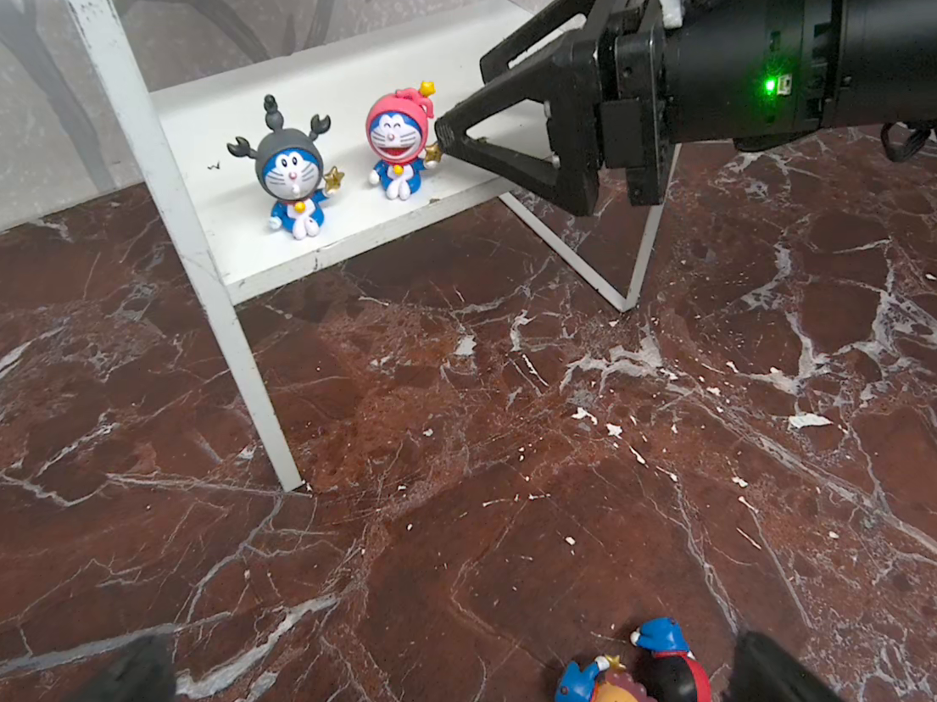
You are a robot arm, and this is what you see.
Which side of the image, left or right, is farther from the black-red figurine at pixel 674,682?
left

If y counts upward from the bottom of the image, does min(y of the black-red figurine at pixel 674,682, y of the pink-headed figurine at pixel 398,136) equal the y of the black-red figurine at pixel 674,682?
yes

Suppose I mirror this picture across its vertical axis. Would the black-red figurine at pixel 674,682 then appear on the left or right?
left

